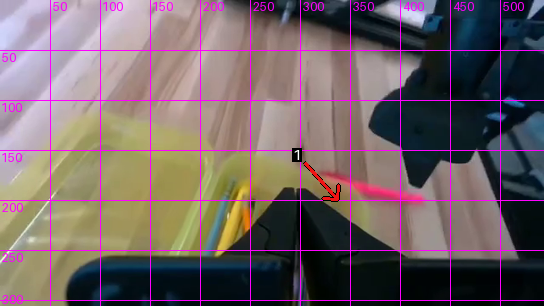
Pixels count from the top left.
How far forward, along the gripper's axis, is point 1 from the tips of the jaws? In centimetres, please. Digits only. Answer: 16.3
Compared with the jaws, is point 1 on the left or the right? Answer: right
